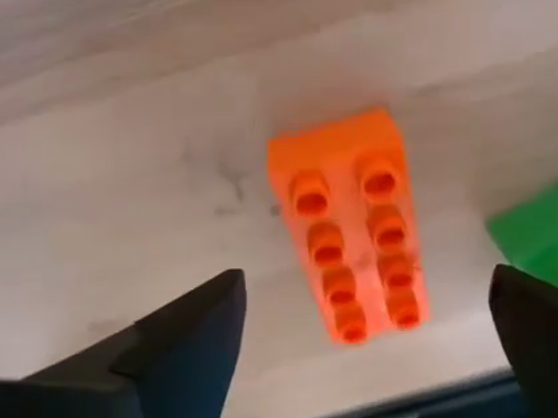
How far sideways, vertically and forward or back is the orange block at (x=351, y=221) from the tool tip? Use a full sentence.
=> In the tool frame, the orange block at (x=351, y=221) is offset from the fingertips by 0.2 centimetres to the left, 1.1 centimetres up and 2.0 centimetres forward.
